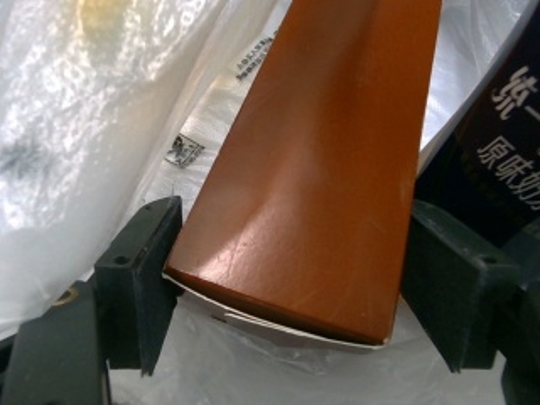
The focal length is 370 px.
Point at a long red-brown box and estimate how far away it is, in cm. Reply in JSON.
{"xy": [287, 250], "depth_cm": 6.9}
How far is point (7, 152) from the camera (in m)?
0.120
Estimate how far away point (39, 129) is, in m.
0.128
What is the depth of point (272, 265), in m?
0.068
